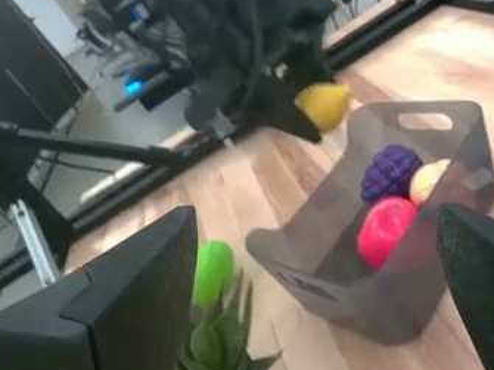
> Compute the displacement from the fingertips to the green fruit at column 214, row 260 in the end-effector frame. (Unit: m) Round it. Number only. Positive means left and down and forward.
0.07, 0.22, 0.31
> Determine the left-right offset of the red fruit at column 391, row 215 from the fingertips. (Unit: m) Round it. Number only. Count left as positive.
-0.08
> How far is the red fruit at column 391, row 215 in front of your fingers, counting only the direction they point, in m? Round it. Number only.
0.23
